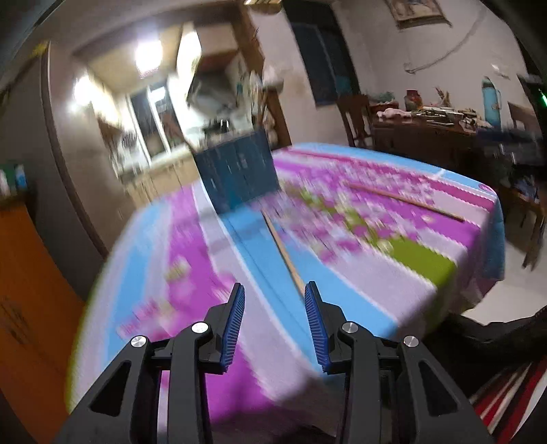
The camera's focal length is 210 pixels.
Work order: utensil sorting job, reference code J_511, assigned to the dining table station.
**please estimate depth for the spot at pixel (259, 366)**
14 cm.

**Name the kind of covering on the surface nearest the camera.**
A colourful floral striped tablecloth

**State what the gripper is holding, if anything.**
The gripper does not appear to be holding anything.

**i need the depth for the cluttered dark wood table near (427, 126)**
72 cm.

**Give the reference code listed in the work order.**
J_511

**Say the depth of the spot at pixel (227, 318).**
8 cm.

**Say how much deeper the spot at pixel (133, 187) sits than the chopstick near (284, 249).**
134 cm.

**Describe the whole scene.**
A table in a home is covered with a blue, purple, white and green floral cloth, with thin brown sticks lying on it and a dark container standing at the far end. Behind it are windows, a dark doorway and another table crowded with items. Black gripper fingers reach in from the bottom of the view.

